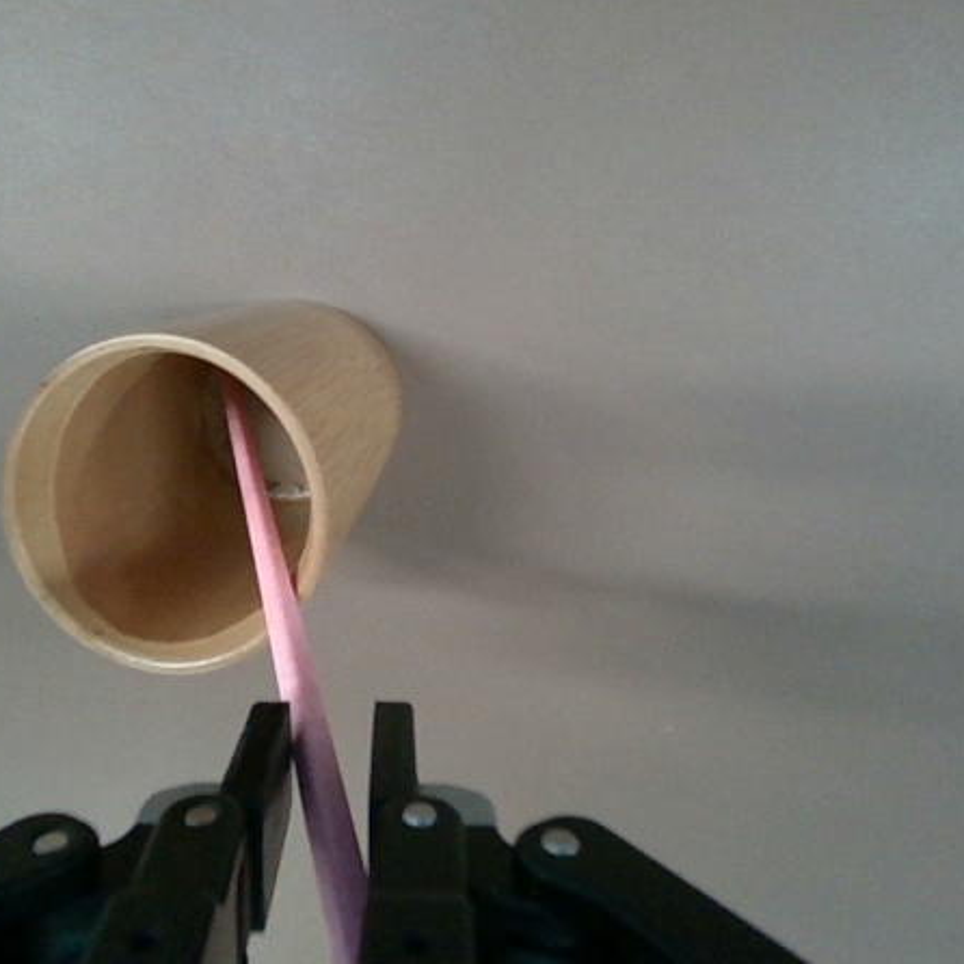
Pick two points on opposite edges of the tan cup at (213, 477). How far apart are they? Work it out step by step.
Real span ~ 7.6 cm
Endpoints: (48, 378), (331, 548)
Span in pixels = sqrt((331 - 48)**2 + (548 - 378)**2) = 330 px
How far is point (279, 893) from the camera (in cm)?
37.2
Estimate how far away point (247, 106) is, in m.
0.290
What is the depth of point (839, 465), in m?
0.291
